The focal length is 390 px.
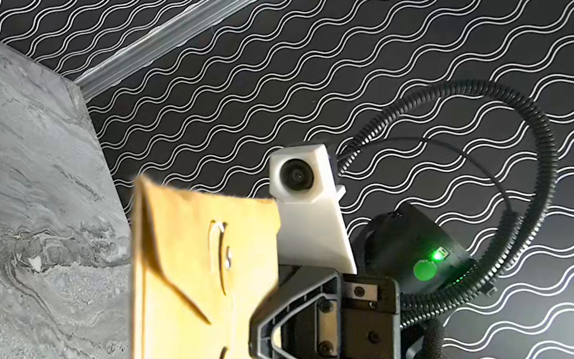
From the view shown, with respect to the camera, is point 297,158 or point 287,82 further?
point 287,82

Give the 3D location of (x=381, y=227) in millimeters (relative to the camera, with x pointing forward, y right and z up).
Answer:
(278, 56, -30)

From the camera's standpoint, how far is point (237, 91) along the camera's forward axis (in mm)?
746

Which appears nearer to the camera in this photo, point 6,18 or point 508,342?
point 6,18

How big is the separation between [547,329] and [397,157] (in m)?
0.30

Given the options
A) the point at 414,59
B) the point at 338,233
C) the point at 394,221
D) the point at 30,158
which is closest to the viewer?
the point at 338,233

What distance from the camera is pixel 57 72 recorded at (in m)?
0.66

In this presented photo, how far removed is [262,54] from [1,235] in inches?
21.77

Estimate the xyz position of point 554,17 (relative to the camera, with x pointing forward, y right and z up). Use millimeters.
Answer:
(730, 381, 226)

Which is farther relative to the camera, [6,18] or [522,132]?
[522,132]

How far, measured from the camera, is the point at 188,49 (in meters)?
0.76

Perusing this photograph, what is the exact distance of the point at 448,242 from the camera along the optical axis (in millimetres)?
273

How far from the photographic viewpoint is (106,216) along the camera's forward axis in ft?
1.95

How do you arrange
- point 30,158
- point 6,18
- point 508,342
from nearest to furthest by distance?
point 30,158 < point 6,18 < point 508,342

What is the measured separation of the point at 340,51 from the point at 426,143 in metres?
0.20

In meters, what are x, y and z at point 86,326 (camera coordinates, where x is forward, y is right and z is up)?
(0.430, -0.248, -0.174)

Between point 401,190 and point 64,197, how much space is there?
538 millimetres

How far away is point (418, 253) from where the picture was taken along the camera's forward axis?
0.27 metres

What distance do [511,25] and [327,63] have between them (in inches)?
10.63

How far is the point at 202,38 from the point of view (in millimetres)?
761

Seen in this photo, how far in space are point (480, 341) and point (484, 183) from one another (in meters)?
0.22

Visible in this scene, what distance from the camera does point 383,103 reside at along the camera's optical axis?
28.78 inches

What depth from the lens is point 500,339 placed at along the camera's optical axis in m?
0.68
